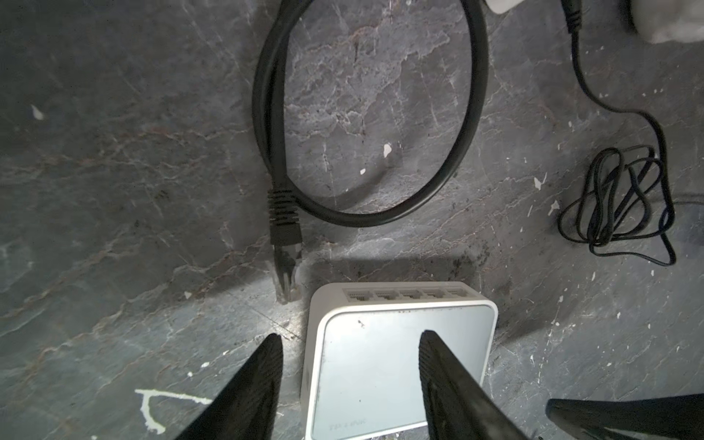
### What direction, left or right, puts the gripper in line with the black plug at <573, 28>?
right

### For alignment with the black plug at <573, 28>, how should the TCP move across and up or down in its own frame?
right: 13cm; up: 11cm

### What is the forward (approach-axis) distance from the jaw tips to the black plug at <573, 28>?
~11cm

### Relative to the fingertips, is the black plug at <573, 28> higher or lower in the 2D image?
higher

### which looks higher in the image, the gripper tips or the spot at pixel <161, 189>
the spot at pixel <161, 189>

